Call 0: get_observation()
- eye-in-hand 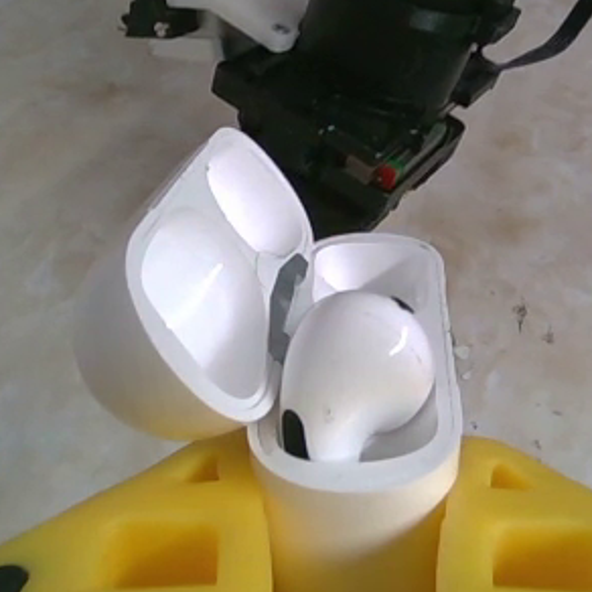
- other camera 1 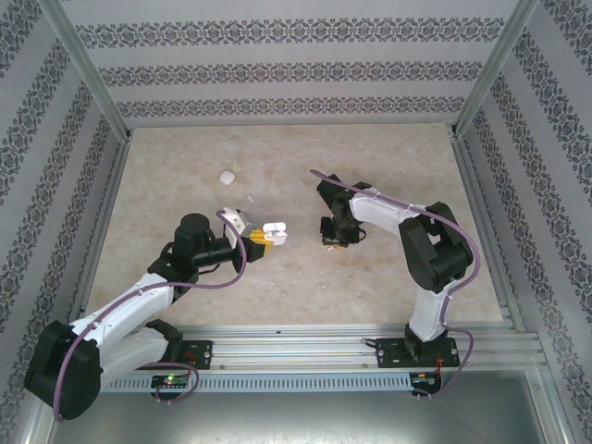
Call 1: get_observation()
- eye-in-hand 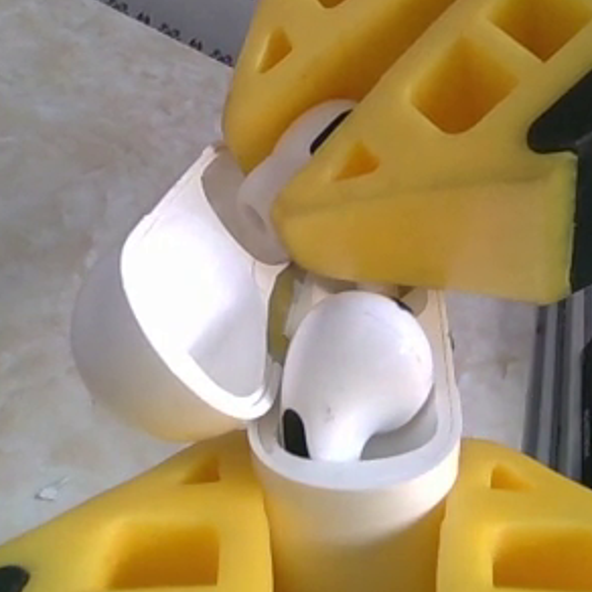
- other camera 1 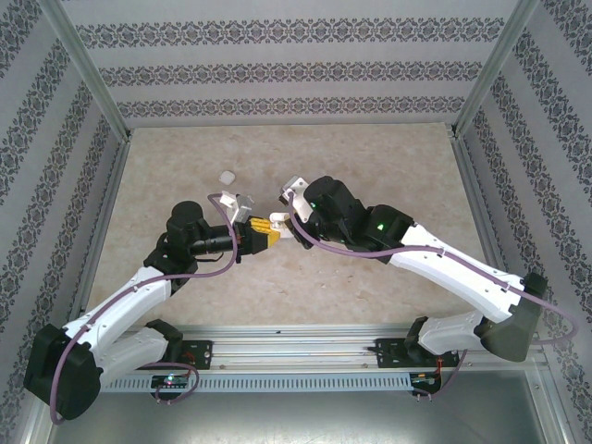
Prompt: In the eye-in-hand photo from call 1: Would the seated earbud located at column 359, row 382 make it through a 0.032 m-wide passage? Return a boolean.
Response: True

